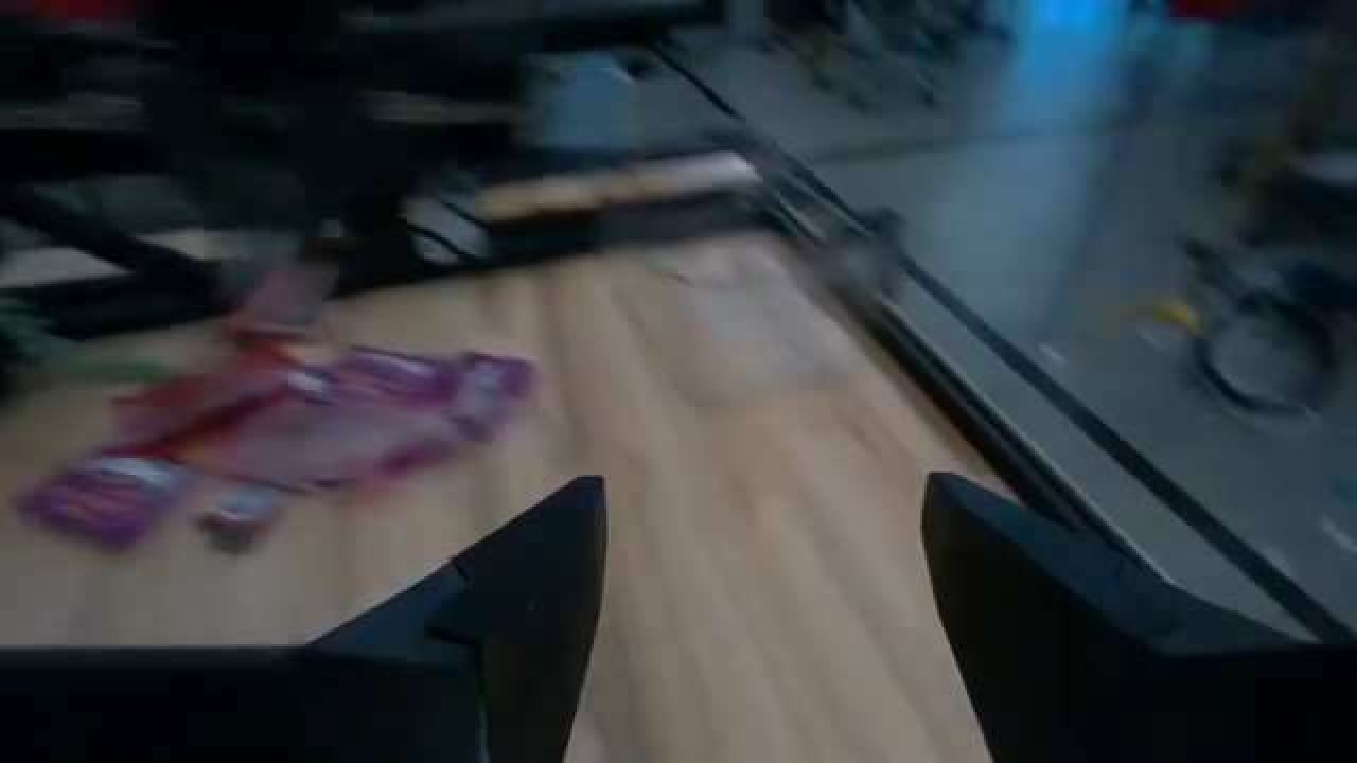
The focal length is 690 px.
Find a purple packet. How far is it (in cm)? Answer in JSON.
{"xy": [111, 497], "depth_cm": 40.9}
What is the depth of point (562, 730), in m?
0.085
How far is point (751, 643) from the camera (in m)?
0.345
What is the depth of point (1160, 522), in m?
1.411
